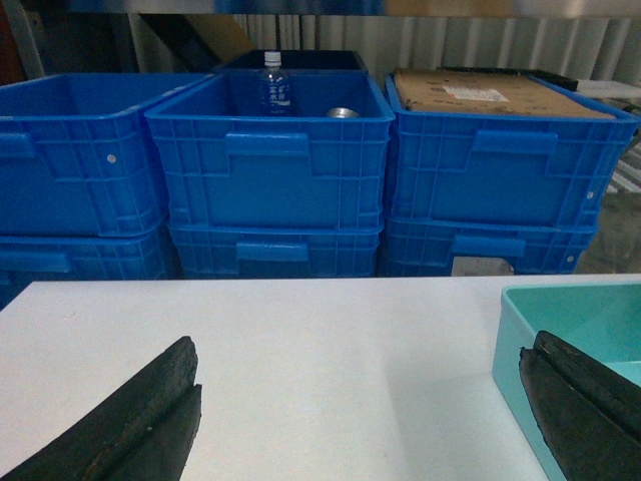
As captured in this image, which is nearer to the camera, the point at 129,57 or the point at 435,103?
the point at 435,103

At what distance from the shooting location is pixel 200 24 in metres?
1.247

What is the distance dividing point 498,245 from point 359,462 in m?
0.398

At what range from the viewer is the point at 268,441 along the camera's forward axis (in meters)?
0.354

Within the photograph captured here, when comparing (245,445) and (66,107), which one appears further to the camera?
(66,107)

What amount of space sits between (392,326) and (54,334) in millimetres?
394

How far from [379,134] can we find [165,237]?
0.339 metres

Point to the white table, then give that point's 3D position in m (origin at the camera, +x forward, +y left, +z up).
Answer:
[331, 361], at (0.436, -0.001, -0.117)

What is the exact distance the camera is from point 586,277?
0.559 m

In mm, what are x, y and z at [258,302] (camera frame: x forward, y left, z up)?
(522, 91, -64)

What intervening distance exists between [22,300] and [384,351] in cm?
46.2

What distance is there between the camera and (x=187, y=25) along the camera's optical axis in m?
1.183

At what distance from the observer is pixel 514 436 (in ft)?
1.174

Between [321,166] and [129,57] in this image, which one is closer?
[321,166]

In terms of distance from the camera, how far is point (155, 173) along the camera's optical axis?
21.78 inches

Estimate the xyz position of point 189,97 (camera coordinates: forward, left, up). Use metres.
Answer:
(0.617, 0.214, 0.237)

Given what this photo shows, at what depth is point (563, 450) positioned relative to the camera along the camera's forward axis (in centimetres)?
8.7

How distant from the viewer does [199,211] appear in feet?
1.867
